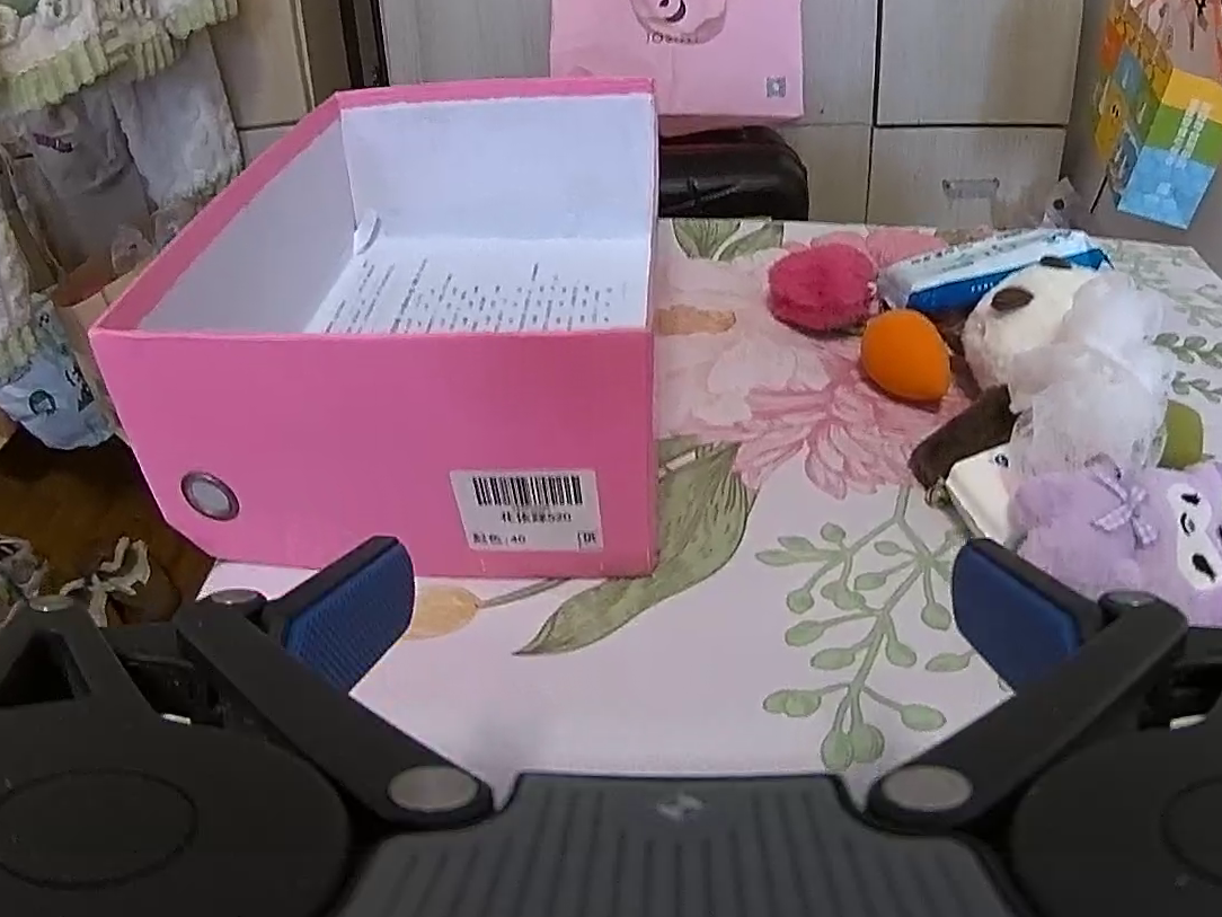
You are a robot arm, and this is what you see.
**What is the camera-frame offset (left/right, up/down, forward/back) of the pink box at x=492, y=337 relative to the orange ball at x=904, y=358? (in centimeters) Use signs: + is right and up and forward.**
[-16.3, +0.8, -14.7]

**Horizontal position check: is the purple plush right or left of the pink pompom in the image?**
right

**Is the measured width of the orange ball above 2.8 cm? Yes or no?**
yes

**The purple plush is staying where it is; to get the pink pompom there, must it go farther from the camera or closer to it?**
closer

**Vertically in the image, from the orange ball to the purple plush: up or down?**
down

**To head to the pink pompom, should the purple plush move down or up in the image?**
up

